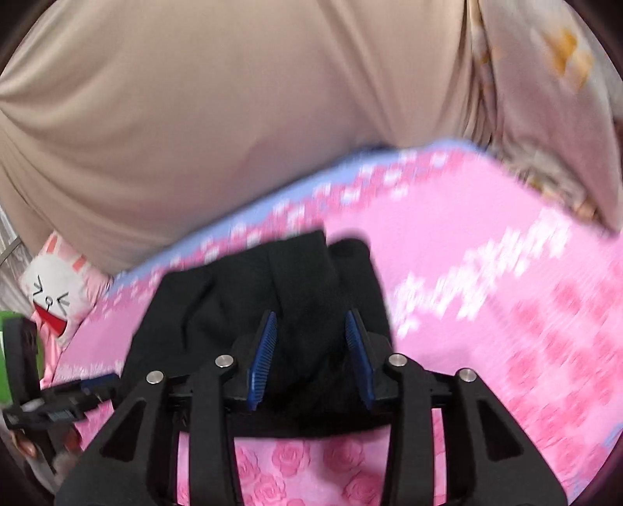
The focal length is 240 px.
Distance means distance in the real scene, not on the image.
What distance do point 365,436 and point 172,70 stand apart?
559mm

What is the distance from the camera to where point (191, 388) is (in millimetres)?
65

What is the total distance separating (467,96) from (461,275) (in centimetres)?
41.5

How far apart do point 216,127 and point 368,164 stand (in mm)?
313

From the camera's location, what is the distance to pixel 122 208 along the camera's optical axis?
1.482ft

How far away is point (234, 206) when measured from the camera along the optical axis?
53.9 cm

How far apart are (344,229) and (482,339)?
0.786 feet

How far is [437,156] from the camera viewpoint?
0.39 m

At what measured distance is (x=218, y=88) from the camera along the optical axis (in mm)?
323

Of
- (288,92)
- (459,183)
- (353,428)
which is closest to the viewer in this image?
(353,428)

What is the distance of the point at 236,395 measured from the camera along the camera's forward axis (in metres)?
0.06

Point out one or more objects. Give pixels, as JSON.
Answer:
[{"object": "cartoon rabbit pillow", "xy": [58, 292]}, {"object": "pants", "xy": [241, 296]}]

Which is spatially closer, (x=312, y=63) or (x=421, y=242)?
(x=421, y=242)

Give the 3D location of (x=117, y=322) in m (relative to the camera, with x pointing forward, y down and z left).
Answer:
(0.421, 0.164, 0.463)

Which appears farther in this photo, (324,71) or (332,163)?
(332,163)

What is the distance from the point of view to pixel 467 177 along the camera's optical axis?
0.31 meters

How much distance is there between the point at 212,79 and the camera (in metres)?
0.31

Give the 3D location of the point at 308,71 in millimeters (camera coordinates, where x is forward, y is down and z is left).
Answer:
(337, -329, 2)
